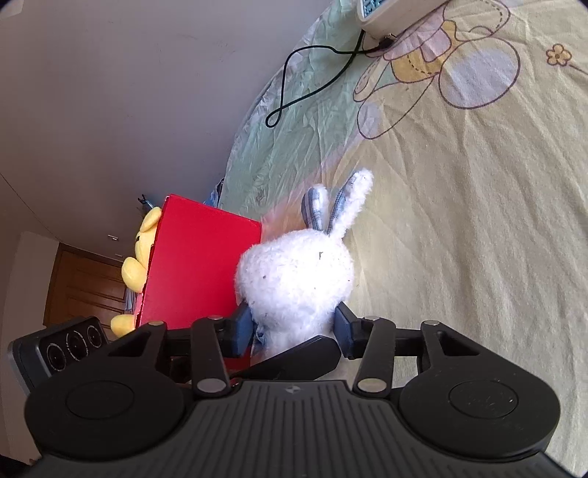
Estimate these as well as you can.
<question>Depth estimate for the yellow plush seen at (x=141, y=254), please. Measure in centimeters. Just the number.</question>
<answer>27</answer>
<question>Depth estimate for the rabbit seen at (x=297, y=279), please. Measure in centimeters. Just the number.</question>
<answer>13</answer>
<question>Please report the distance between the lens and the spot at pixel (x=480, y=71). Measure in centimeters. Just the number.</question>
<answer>11</answer>
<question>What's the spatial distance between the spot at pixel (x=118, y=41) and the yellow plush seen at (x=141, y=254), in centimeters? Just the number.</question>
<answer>53</answer>
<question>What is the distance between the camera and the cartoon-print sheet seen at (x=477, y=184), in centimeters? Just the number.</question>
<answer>11</answer>
